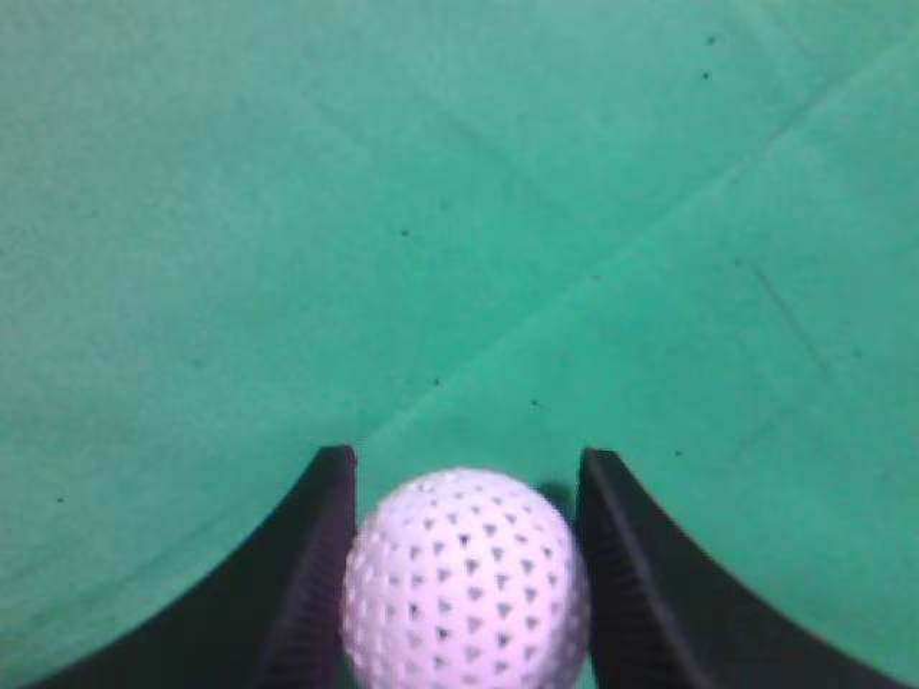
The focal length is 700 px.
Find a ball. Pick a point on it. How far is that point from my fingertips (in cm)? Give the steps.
Where the fingertips would meet: at (473, 506), depth ≈ 12.0 cm
Ball: at (467, 592), depth ≈ 9.5 cm
Forward = object depth - fingertip depth = 9.5 - 12.0 = -2.5 cm
Right of the fingertips ≈ -0.1 cm
Down from the fingertips ≈ 0.5 cm
Total distance = √(forward² + right² + down²) = √((-2.5)² + (-0.1)² + 0.5²) = 2.6 cm
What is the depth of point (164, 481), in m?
0.130
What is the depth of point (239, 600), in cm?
7.4
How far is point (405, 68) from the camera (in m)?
0.126
